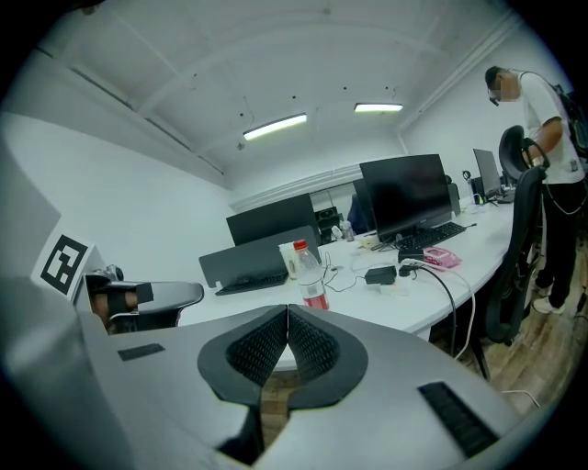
Query: Q: distance between the surface at column 294, row 121 and the surface at column 338, row 195?
Result: ~210 centimeters
Query: In this picture, how far from the camera is the surface at column 339, row 214?
Result: ~297 centimeters
Query: Which one is less deep in the scene, the surface at column 231, row 124 or the surface at column 303, row 163?
Result: the surface at column 231, row 124
Query: Out of the surface at column 294, row 121 and the surface at column 300, row 131, which one is the farther away?
Result: the surface at column 300, row 131
